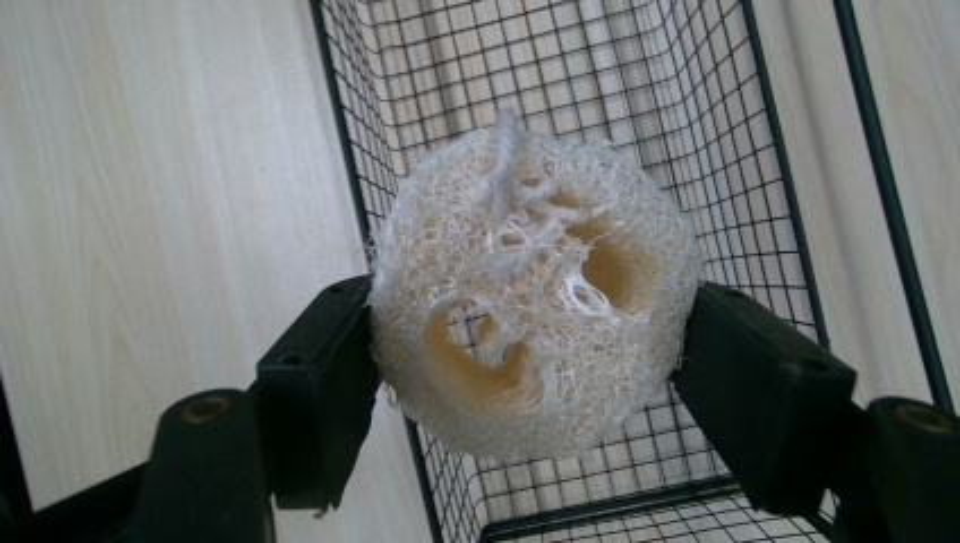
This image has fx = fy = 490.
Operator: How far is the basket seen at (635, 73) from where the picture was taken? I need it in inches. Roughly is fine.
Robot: about 10 in
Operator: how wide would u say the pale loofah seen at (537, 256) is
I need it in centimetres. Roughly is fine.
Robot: about 5 cm
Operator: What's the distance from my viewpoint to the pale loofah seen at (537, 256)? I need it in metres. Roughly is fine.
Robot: about 0.07 m
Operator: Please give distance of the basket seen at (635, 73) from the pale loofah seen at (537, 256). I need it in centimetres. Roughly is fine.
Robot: about 21 cm
